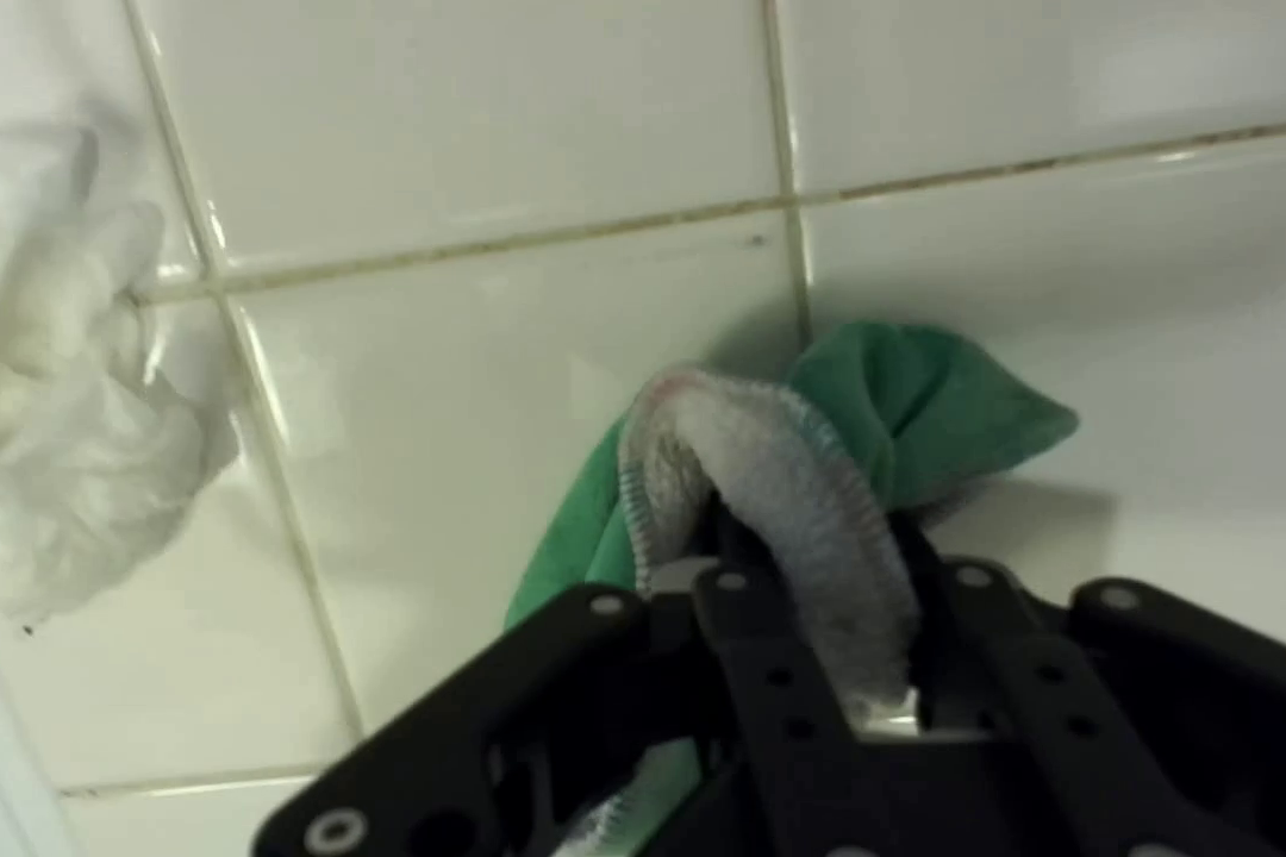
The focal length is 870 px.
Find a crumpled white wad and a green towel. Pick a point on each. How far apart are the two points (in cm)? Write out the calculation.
Crumpled white wad: pixel (35, 394), depth ≈ 15.9 cm
Green towel: pixel (928, 412), depth ≈ 15.5 cm
Offset across the image ≈ 16.1 cm
Depth offset = 15.9 - 15.5 = 0.4 cm
Total distance = √(offset across the image² + depth offset²) = √(16.1² + 0.4²) = 16.1 cm
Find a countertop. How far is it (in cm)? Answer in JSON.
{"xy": [451, 155], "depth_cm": 16.0}
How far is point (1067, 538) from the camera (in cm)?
17.6
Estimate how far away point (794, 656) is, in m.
0.101
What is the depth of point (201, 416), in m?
0.168
